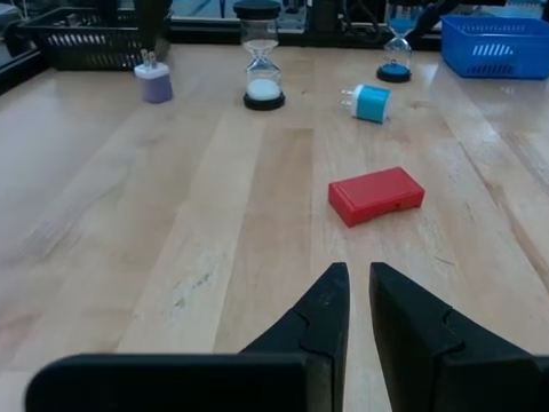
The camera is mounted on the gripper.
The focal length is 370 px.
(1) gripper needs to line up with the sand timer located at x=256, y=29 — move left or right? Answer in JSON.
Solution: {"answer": "left"}
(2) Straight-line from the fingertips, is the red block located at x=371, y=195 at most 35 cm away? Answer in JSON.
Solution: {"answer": true}
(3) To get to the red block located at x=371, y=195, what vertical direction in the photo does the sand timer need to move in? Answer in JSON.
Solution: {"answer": "down"}
